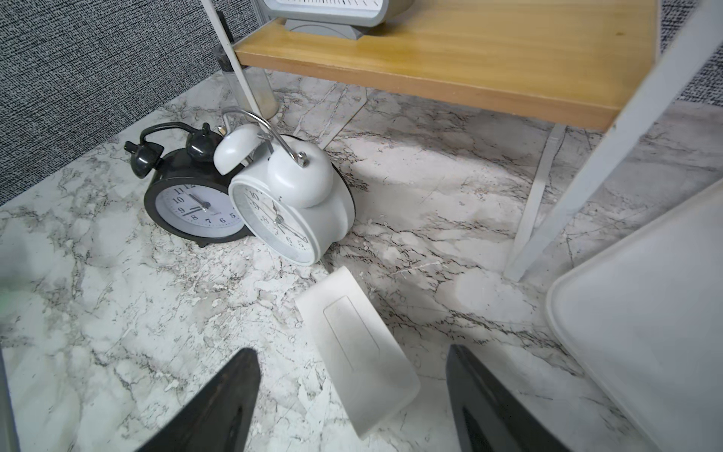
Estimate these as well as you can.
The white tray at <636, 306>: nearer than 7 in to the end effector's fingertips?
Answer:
no
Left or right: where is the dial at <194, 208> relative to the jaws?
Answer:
I'm going with left.
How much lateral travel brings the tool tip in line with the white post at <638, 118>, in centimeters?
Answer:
Estimate: 12.0 cm right.
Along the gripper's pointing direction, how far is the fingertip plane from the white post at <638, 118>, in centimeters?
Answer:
The white post at <638, 118> is 5.1 cm ahead.
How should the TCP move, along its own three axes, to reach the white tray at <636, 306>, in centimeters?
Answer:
Move the gripper 22.7 cm right, 6.1 cm down and 9.1 cm forward.
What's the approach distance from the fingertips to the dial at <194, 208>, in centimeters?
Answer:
19.0 cm along the approach axis.
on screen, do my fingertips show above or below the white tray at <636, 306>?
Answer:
The fingertips appear below the white tray at <636, 306> in the frame.
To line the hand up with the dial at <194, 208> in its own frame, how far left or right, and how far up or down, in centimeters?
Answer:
To line the gripper up with the dial at <194, 208> in its own frame, it should move 17.6 cm left and 2.6 cm down.
